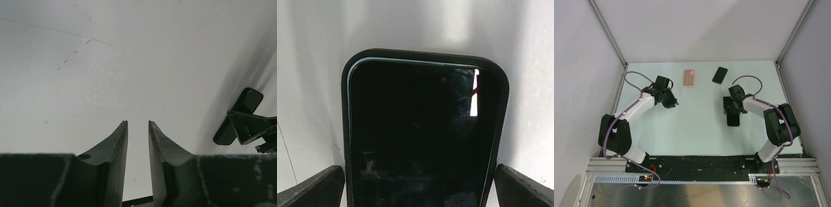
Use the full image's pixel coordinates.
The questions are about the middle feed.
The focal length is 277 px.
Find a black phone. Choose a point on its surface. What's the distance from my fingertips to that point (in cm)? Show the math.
Where the fingertips would meet: at (416, 169), depth ≈ 14.9 cm
Black phone: at (425, 111), depth ≈ 13.2 cm
Ahead = object depth - fingertip depth = 13.2 - 14.9 = -1.7 cm
Right of the fingertips ≈ 0.4 cm
Down from the fingertips ≈ -2.9 cm
Distance = sqrt(ahead^2 + right^2 + down^2) = sqrt((-1.7)^2 + 0.4^2 + (-2.9)^2) = 3.4 cm
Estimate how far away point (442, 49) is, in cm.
13.3
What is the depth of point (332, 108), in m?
0.145
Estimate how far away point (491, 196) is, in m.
0.165
